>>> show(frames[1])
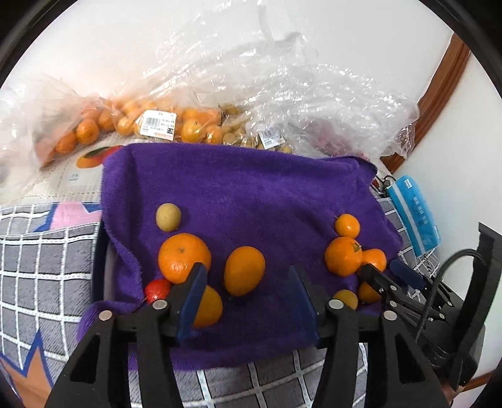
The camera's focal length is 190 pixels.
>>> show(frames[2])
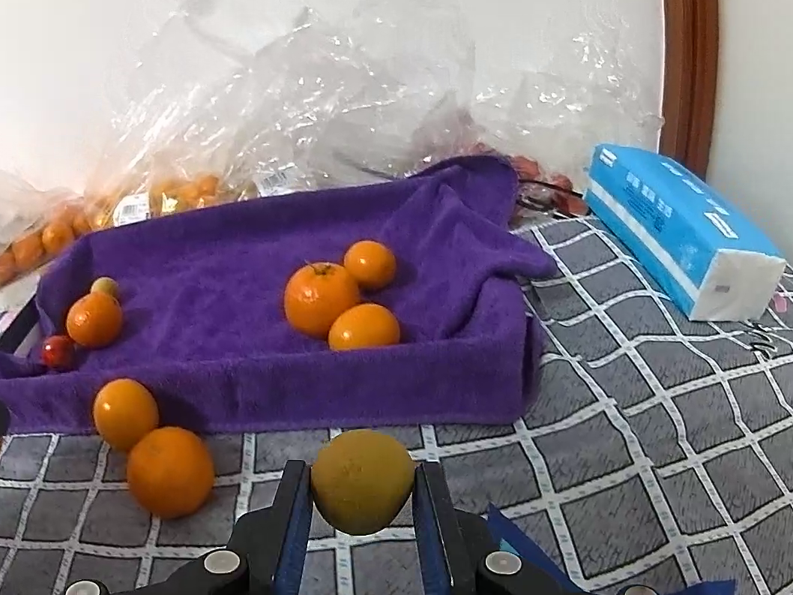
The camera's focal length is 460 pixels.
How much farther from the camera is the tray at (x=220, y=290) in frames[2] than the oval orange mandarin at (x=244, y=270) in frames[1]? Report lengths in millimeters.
170 millimeters
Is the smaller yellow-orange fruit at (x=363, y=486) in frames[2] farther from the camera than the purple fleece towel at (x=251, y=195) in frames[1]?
No
